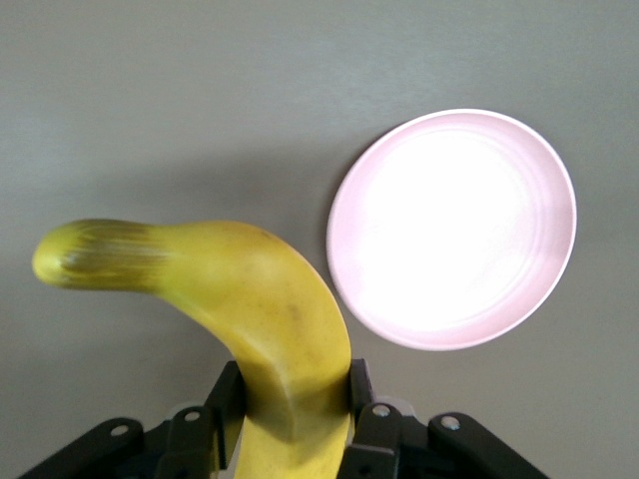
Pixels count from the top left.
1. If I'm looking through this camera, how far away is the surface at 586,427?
38.2 cm.
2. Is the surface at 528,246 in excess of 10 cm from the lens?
Yes.
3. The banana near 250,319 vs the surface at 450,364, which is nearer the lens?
The banana near 250,319.
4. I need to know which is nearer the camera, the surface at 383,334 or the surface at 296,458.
The surface at 296,458.
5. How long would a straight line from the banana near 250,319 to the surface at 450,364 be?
30.2 cm.
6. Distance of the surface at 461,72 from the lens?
29.3 cm.
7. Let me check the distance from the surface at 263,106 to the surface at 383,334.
20.9 cm.
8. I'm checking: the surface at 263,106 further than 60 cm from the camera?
No.
